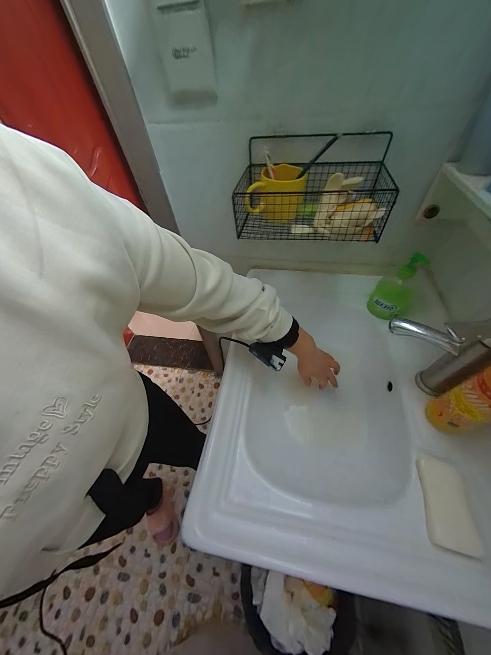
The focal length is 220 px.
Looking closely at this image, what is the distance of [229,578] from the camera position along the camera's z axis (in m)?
0.832

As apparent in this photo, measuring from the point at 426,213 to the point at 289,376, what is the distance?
468 millimetres

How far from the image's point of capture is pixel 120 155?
0.482 meters

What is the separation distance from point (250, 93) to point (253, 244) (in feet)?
1.029

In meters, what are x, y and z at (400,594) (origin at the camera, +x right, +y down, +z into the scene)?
(0.190, 0.327, 0.265)

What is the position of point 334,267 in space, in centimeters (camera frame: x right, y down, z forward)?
(25.8, -17.2, 62.6)

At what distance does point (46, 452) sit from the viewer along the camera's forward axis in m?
0.174

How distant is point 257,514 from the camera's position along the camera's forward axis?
0.336 metres

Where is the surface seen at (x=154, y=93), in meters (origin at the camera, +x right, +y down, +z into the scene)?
(-0.166, -0.429, 0.397)

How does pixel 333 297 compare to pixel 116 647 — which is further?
pixel 116 647

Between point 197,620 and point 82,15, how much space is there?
5.255 ft

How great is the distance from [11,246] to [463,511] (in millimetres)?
596

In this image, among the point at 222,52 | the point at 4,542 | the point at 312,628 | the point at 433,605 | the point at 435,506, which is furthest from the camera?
the point at 312,628

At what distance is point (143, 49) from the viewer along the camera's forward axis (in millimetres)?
352

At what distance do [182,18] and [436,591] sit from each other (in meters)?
0.838

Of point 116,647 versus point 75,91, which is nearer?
point 75,91

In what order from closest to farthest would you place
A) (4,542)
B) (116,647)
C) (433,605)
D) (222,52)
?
(4,542)
(433,605)
(222,52)
(116,647)

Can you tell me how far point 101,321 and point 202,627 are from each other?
47.31 inches

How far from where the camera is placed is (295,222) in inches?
15.61

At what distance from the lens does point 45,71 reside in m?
0.396

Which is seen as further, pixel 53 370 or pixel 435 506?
pixel 435 506

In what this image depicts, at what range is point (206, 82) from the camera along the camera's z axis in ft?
1.249

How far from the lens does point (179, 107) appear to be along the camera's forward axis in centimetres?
41.4
